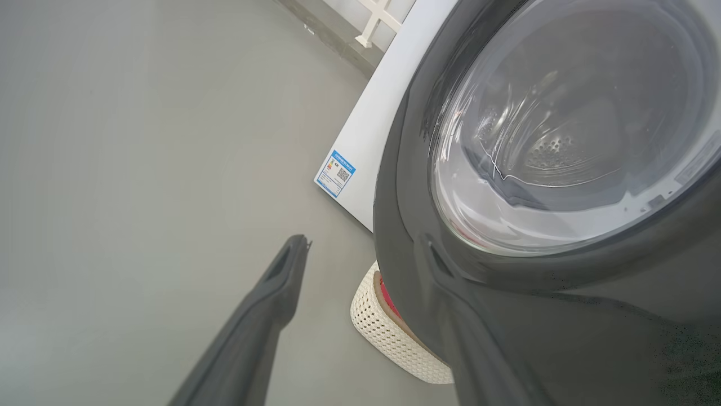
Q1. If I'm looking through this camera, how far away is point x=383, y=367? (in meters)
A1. ~0.544m.

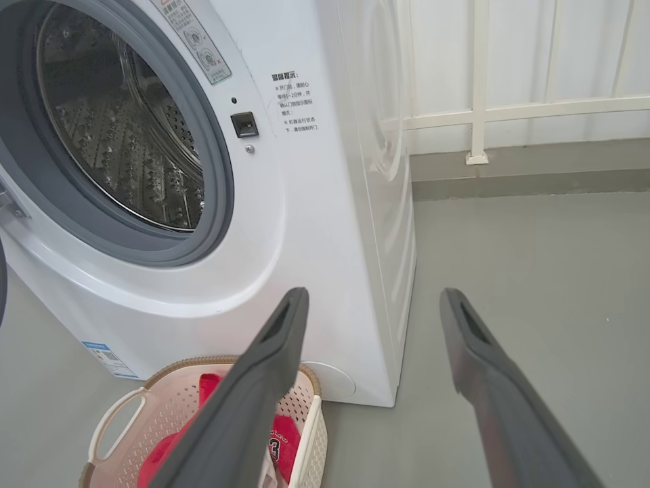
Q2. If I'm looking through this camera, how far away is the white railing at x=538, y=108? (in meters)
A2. ~1.044m.

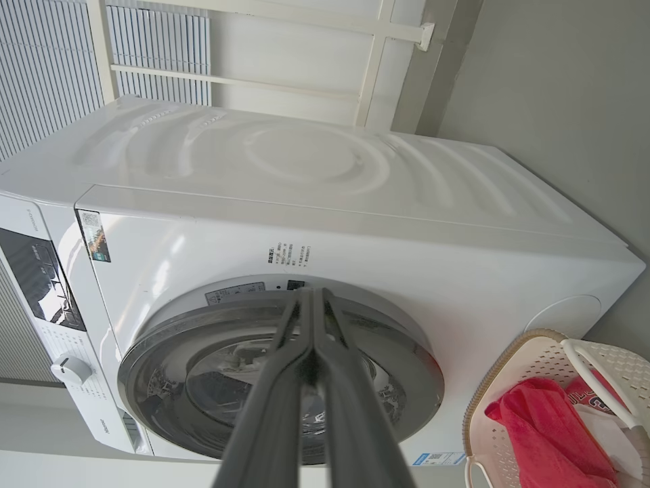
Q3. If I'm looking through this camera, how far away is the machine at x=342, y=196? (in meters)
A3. ~0.451m.

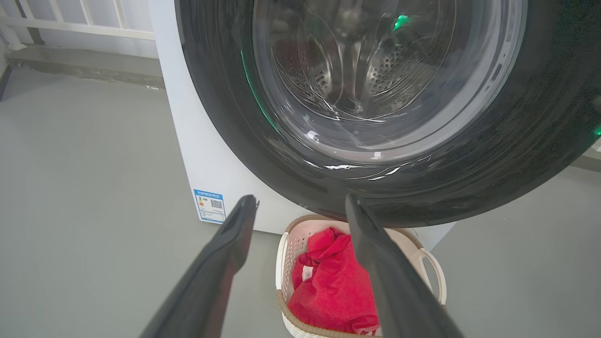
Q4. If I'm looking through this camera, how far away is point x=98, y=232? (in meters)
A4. ~0.526m.

